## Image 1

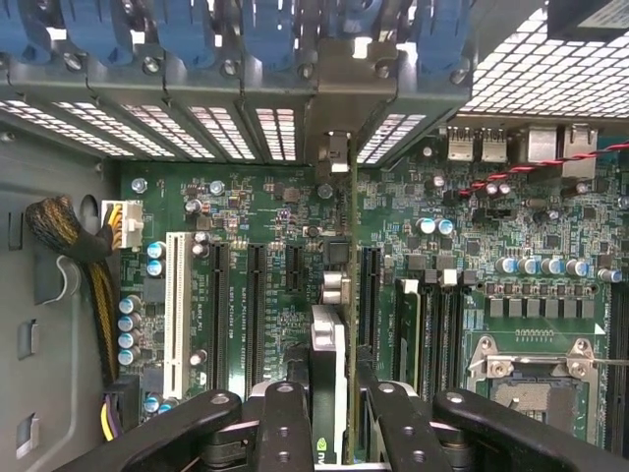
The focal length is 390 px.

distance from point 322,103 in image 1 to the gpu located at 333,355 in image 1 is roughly 85 mm
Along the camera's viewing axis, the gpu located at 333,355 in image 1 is 138 mm out.
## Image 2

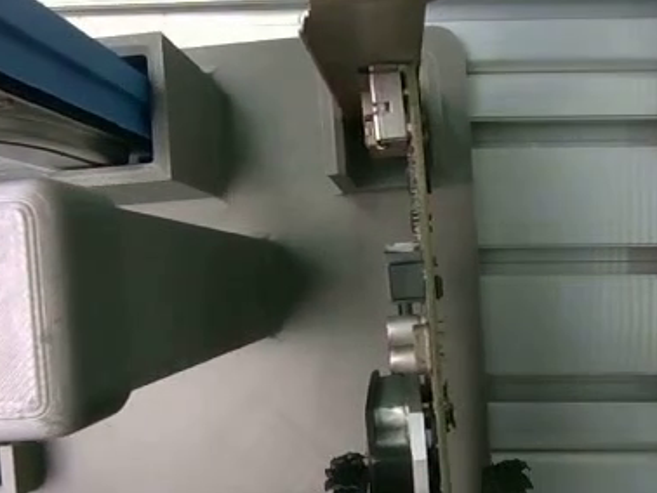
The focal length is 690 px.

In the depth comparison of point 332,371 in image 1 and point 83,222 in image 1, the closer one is point 332,371 in image 1.
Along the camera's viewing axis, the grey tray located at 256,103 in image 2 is 219 mm out.
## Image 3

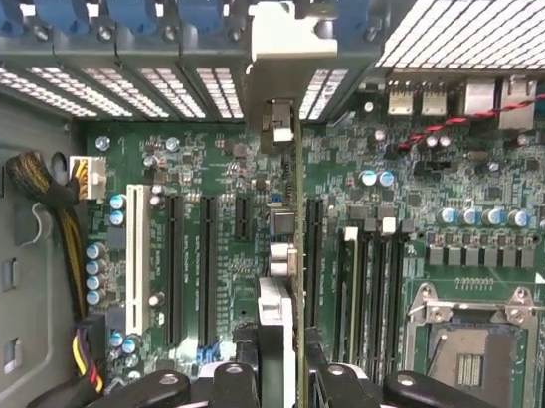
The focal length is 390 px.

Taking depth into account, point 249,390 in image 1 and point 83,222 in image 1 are 121 mm apart.
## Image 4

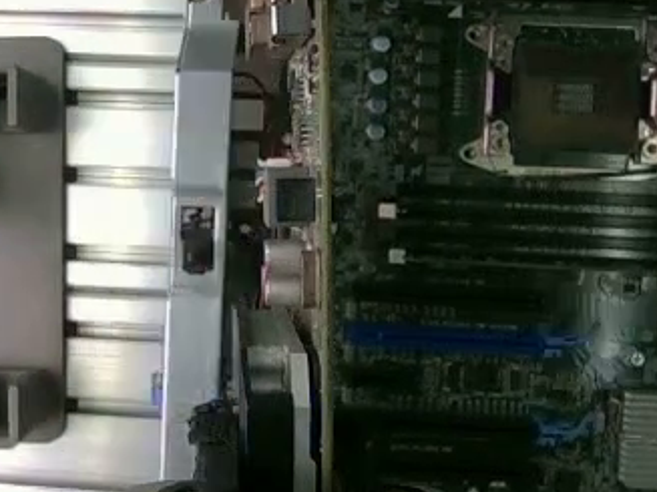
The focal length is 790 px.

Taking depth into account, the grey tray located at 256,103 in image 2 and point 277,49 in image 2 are 18 mm apart.
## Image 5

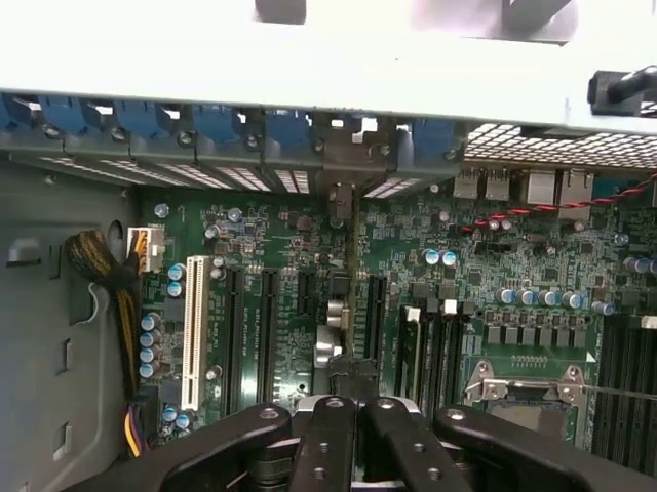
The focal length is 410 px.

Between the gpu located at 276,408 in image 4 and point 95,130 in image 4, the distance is 296 mm.
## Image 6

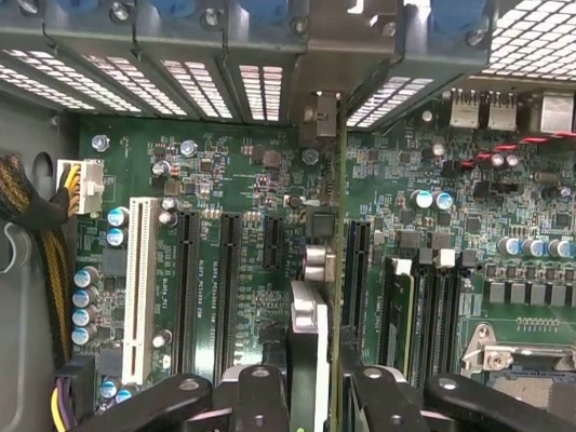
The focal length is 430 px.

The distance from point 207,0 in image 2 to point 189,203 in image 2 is 66 mm.
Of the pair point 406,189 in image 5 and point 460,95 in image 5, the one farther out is point 406,189 in image 5.
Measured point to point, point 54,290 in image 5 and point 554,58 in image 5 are 190 mm apart.
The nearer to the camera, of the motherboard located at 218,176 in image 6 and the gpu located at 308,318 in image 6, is the gpu.
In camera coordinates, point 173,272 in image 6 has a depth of 206 mm.
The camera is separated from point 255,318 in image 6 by 209 mm.
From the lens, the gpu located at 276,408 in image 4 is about 134 mm away.
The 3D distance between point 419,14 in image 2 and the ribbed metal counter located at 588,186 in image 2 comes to 125 mm.
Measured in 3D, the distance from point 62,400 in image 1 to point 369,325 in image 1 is 151 mm.
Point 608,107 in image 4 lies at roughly 382 mm from the camera.
